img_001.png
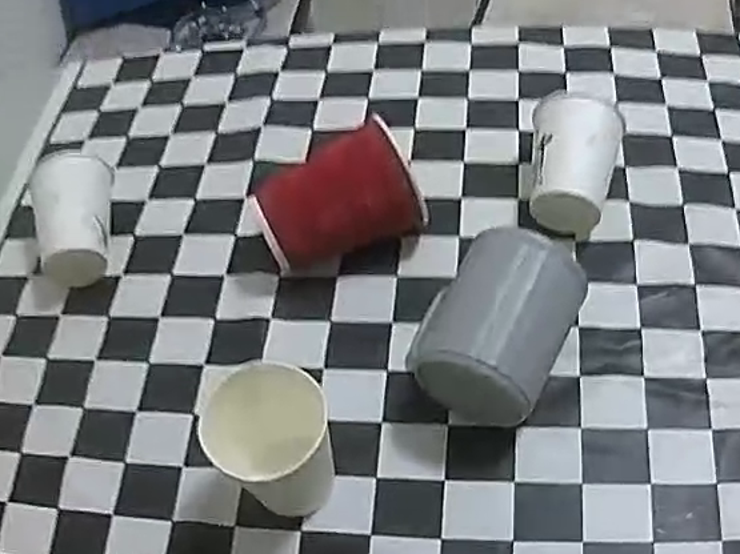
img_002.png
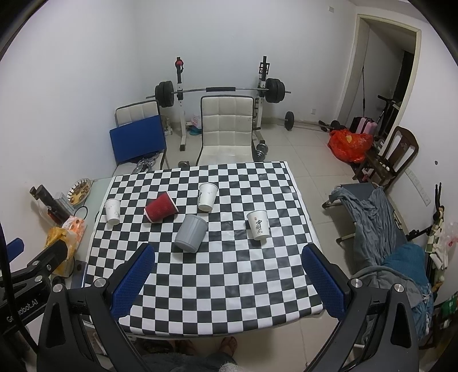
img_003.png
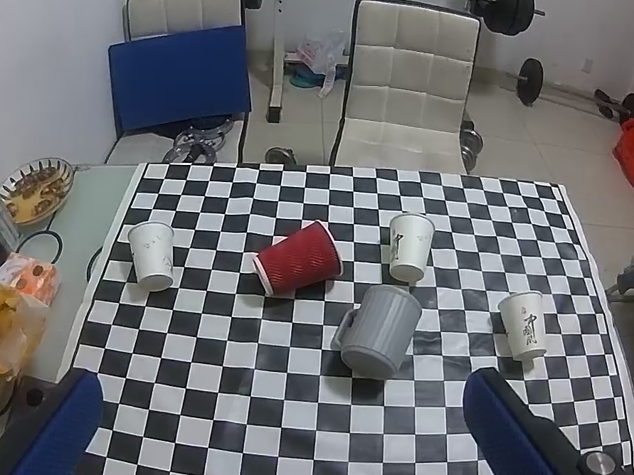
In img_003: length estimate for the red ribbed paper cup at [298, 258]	12 cm
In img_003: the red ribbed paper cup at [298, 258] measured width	8 cm
